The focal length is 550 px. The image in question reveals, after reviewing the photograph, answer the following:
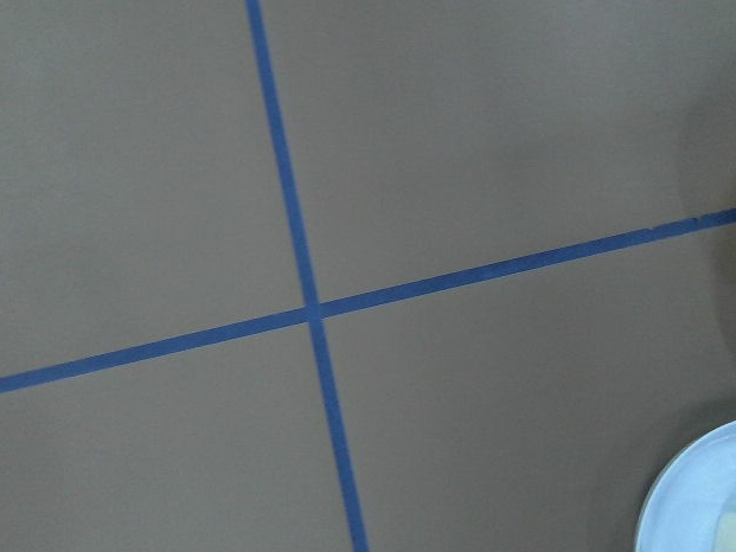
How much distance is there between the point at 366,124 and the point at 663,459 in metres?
0.276

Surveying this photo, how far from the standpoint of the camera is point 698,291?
13.59 inches

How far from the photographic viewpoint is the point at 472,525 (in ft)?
1.078

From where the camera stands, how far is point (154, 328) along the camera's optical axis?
336 mm

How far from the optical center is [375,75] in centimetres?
35.5

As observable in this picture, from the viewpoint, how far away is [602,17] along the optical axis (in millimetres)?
364

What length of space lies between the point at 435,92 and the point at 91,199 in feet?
0.744

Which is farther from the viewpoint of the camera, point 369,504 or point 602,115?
point 602,115

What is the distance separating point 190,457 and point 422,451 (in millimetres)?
140

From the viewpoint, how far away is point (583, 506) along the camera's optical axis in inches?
13.02

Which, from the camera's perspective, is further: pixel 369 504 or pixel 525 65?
pixel 525 65

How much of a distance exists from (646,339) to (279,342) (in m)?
0.227

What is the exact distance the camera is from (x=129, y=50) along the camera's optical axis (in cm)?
35.2

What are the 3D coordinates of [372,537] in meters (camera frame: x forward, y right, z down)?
(0.327, 0.003, 0.156)

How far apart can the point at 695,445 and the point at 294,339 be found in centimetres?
24.5

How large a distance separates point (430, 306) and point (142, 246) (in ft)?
0.597

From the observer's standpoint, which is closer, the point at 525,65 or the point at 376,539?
the point at 376,539

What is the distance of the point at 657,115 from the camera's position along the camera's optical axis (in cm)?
35.7

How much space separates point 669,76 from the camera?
0.360m

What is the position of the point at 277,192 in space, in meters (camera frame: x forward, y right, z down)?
(0.345, -0.057, -0.052)

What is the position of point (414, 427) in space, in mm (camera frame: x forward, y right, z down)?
(334, 28, 92)
